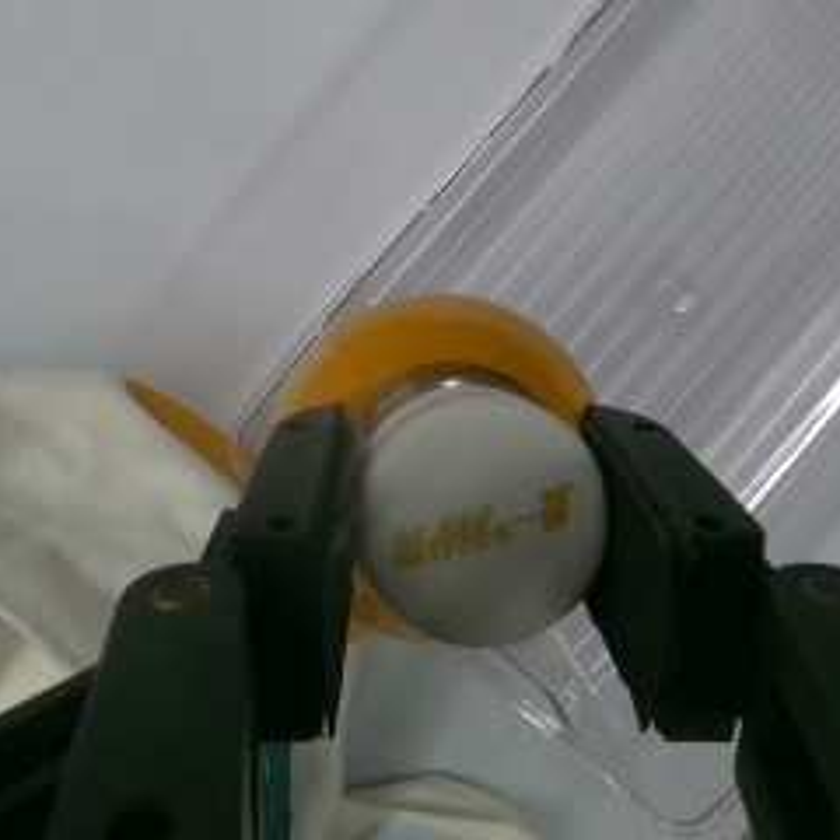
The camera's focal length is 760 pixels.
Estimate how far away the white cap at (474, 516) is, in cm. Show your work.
True size ≈ 2.8 cm
Edges: (365, 516), (603, 516)
Apparent size = 603 - 365 = 238 px
Depth = focal length * true size / apparent size = 760 * 2.8 / 238 = 8.9 cm
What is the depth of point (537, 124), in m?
0.250
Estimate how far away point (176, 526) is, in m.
0.172
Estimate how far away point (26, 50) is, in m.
0.238
